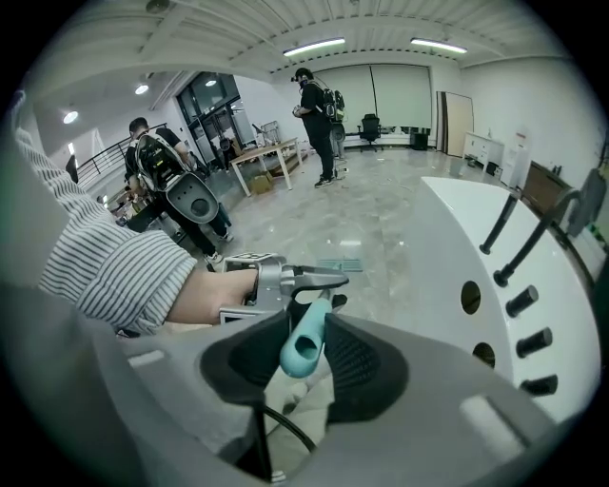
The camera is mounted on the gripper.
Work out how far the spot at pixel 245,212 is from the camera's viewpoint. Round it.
approximately 2.2 metres
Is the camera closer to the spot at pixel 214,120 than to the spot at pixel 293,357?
no
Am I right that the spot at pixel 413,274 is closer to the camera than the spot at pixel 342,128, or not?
yes
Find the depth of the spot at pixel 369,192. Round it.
approximately 1.8 metres
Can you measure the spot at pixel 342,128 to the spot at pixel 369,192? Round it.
approximately 2.3 metres
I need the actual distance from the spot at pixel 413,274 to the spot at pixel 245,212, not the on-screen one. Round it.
approximately 2.3 metres
